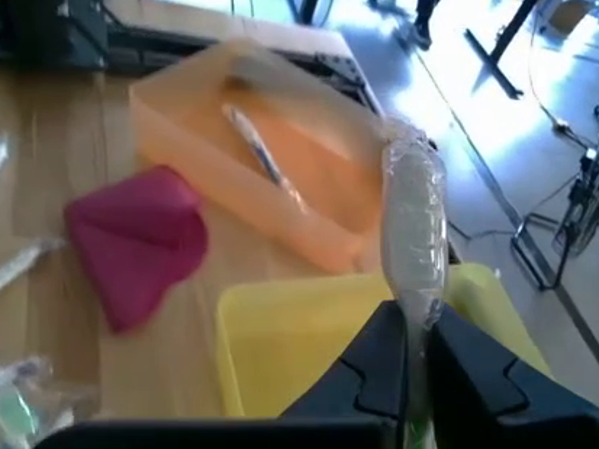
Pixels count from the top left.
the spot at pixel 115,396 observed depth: 33 centimeters.
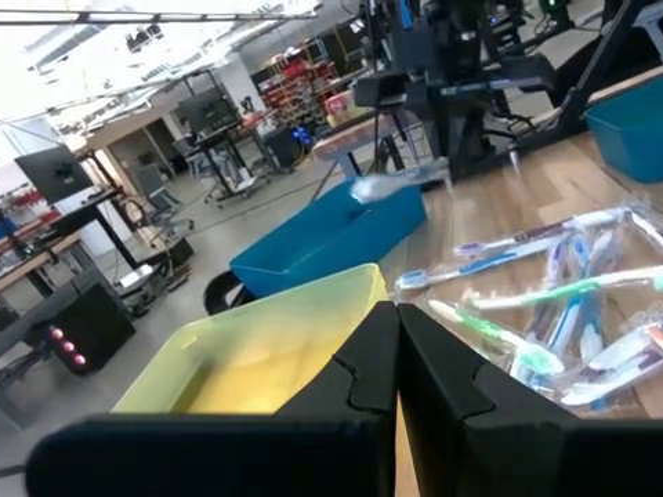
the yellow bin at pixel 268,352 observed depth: 52 centimeters.
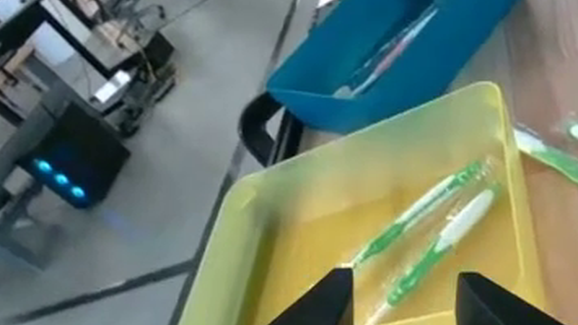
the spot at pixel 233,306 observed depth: 44 centimeters.
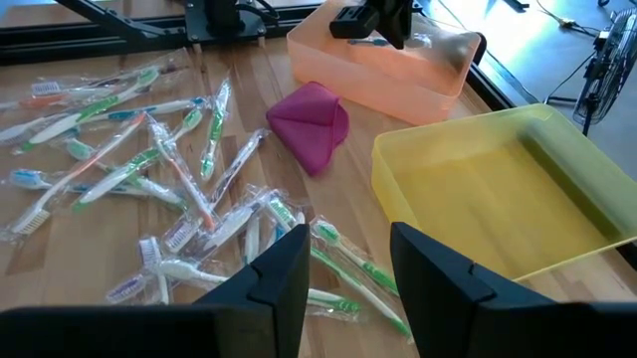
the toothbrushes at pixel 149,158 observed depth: 37 centimeters.
